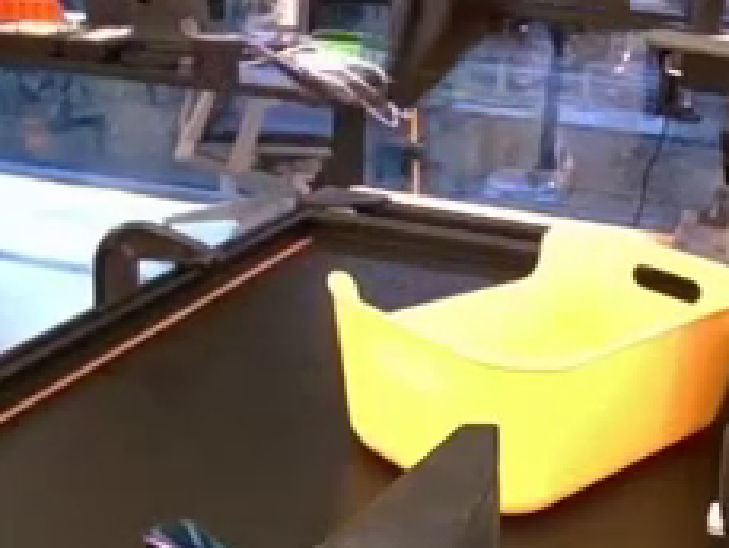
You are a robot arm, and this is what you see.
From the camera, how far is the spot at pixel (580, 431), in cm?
42.8 centimetres.
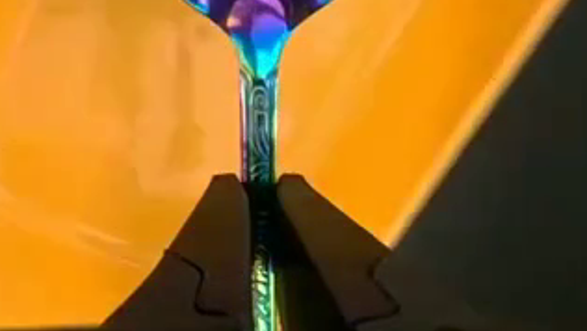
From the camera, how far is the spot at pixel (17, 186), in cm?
19.0 centimetres.
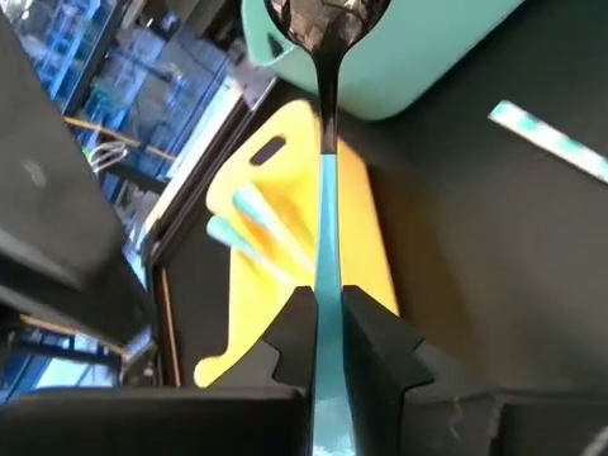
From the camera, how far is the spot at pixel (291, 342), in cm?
7.2 centimetres.
